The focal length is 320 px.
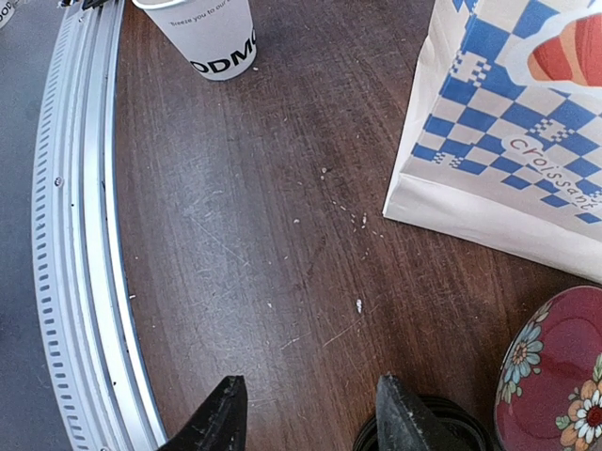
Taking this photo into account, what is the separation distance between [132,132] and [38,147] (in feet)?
0.51

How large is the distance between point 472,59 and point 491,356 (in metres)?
0.22

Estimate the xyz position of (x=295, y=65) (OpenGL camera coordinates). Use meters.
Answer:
(-0.009, 0.143, -0.265)

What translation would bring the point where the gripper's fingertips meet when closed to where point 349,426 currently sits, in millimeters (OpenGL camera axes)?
(30, -95, -109)

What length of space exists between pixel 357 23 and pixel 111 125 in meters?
0.27

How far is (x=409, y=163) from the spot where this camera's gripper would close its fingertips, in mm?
109

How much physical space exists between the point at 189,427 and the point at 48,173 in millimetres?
348

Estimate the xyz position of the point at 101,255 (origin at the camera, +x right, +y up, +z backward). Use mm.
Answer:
(-184, -29, -246)

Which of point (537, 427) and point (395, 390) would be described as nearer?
point (395, 390)

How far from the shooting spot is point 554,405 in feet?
0.58

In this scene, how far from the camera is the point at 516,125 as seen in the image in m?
0.08

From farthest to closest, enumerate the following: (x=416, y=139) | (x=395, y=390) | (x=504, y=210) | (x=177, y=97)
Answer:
(x=177, y=97) > (x=504, y=210) > (x=416, y=139) > (x=395, y=390)

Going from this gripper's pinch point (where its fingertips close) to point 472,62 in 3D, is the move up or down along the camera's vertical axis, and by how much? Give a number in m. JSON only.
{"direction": "up", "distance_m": 0.097}

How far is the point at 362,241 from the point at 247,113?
14.3 cm

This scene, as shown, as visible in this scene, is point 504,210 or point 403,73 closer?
point 504,210

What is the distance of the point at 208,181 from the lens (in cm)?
24.9

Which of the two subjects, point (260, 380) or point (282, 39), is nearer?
point (260, 380)

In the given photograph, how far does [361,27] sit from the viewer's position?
26.9 cm

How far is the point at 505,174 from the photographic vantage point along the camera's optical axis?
0.12m

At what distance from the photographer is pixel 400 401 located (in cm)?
7.4

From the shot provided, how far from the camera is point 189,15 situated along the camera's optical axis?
0.578ft

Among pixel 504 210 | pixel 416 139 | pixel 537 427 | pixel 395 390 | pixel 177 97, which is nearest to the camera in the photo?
pixel 395 390

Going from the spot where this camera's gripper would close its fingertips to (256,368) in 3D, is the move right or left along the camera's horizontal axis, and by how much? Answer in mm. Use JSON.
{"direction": "left", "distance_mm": 38}

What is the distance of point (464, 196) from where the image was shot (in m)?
0.15

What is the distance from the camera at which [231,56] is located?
24.0cm

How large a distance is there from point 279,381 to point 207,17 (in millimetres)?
267

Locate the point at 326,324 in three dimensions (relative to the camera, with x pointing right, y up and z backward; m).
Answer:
(0.015, -0.072, -0.218)
